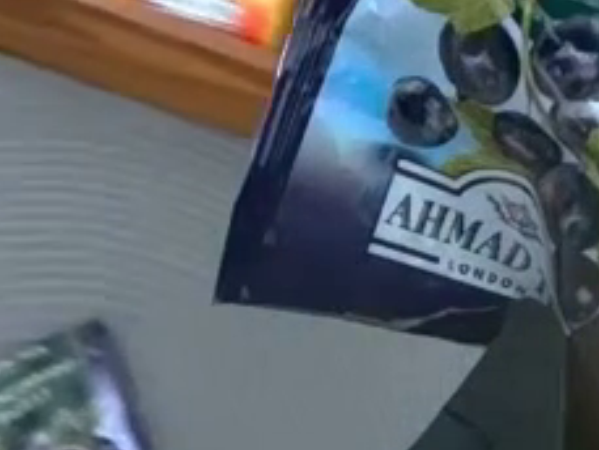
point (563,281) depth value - 0.106m
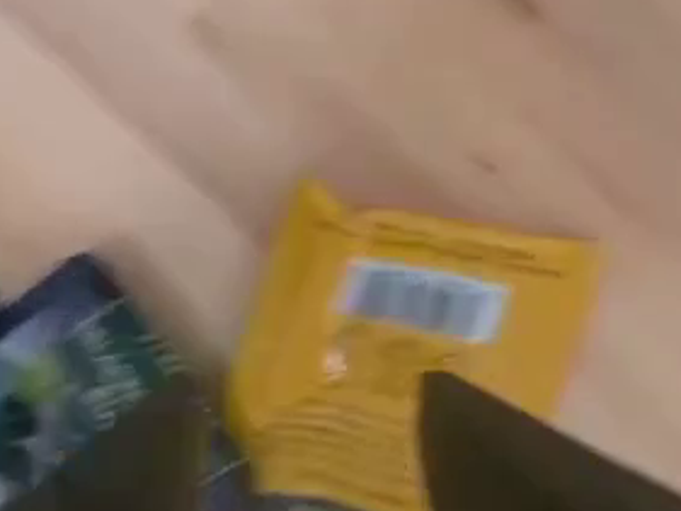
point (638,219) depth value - 0.157m
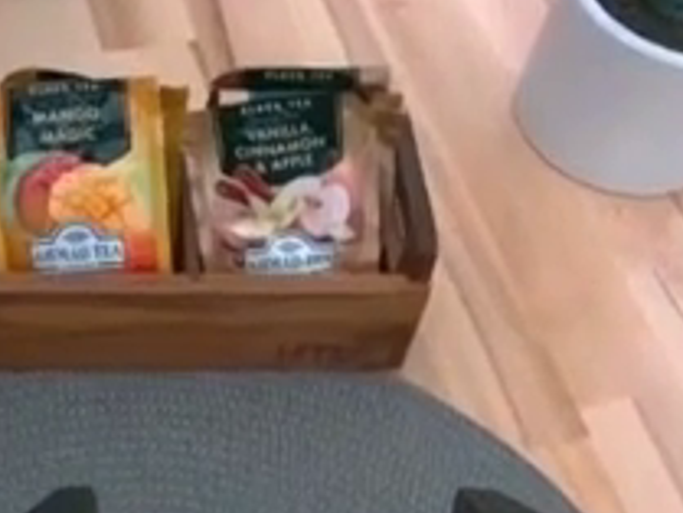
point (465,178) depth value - 0.484m
